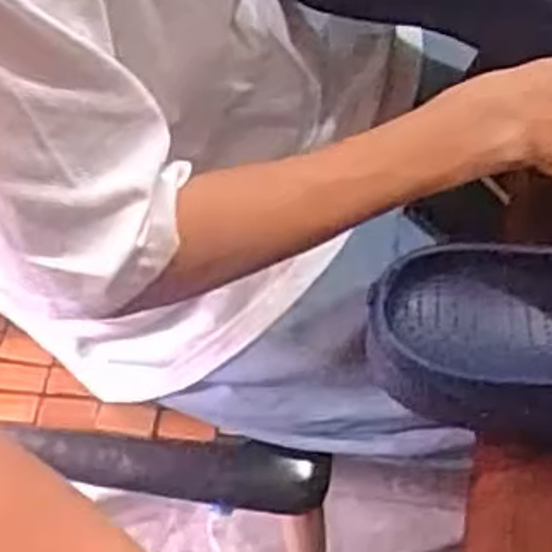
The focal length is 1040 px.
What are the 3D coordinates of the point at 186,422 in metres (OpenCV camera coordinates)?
(-0.062, 0.102, 0.736)

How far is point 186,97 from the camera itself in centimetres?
59.4

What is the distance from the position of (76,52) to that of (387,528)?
831mm

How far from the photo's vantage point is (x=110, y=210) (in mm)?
481

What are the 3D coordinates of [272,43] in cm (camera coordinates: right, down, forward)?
(-0.2, -15.6, 69.0)

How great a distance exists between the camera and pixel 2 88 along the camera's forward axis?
1.401ft

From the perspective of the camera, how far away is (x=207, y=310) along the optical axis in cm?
67.9

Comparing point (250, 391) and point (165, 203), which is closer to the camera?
point (165, 203)

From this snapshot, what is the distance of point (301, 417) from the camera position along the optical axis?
2.313ft

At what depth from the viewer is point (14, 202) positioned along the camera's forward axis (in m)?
0.465

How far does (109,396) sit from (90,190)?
0.288 meters

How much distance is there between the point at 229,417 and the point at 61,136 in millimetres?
308

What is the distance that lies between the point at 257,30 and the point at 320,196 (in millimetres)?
208

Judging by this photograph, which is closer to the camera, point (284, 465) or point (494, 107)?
point (494, 107)

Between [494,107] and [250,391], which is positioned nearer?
[494,107]

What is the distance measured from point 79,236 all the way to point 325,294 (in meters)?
0.239

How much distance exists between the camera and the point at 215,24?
0.591m

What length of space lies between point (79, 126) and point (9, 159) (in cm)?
3.3

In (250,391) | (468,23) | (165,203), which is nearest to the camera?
(165,203)

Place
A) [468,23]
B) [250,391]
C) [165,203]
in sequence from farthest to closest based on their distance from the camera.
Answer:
[250,391] > [468,23] > [165,203]

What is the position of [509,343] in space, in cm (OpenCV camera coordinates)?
(11.9, 3.4, 52.3)

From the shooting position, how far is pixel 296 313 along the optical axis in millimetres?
682

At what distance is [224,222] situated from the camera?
1.690 feet
